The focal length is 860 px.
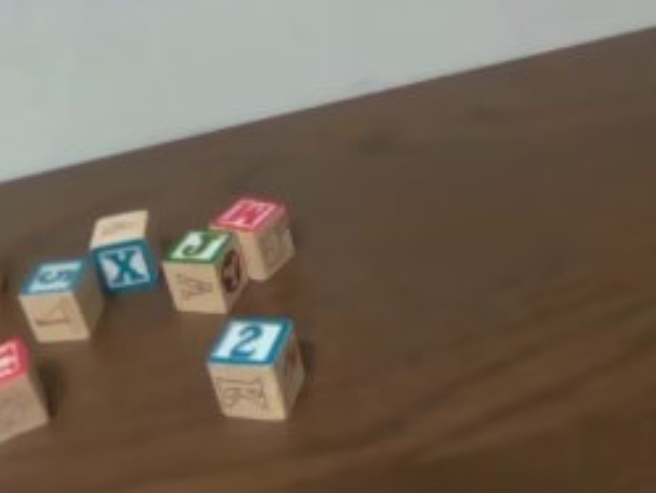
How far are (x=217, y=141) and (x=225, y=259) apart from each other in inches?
7.96

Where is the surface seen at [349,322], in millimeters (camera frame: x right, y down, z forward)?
(9, 36, 402)

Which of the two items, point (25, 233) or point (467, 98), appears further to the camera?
point (467, 98)

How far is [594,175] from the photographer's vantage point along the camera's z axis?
0.476 m

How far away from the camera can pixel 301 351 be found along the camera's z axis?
0.391 metres

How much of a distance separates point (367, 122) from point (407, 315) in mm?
216

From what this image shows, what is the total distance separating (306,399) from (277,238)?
0.108 m

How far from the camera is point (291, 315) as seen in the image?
41.6 centimetres

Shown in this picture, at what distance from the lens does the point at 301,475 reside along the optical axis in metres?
0.328

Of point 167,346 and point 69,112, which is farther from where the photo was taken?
point 69,112

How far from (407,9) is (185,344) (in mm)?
312

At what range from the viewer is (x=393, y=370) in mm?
371

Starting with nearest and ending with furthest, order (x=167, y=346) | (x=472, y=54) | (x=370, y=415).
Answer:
(x=370, y=415)
(x=167, y=346)
(x=472, y=54)

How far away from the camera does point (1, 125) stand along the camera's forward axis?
590mm

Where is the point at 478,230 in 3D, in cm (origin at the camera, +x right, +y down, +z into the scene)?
(7.7, -0.8, 45.0)

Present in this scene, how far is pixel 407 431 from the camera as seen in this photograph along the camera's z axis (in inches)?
13.35

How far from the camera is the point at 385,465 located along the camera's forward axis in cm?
32.5

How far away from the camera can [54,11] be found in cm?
55.9

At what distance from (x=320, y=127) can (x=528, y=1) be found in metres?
0.174

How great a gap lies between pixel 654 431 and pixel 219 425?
16.8 centimetres

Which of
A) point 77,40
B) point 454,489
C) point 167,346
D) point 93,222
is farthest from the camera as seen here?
point 77,40

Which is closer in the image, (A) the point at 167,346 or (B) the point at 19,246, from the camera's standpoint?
(A) the point at 167,346

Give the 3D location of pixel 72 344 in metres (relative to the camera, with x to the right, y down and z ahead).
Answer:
(-0.129, 0.049, 0.424)
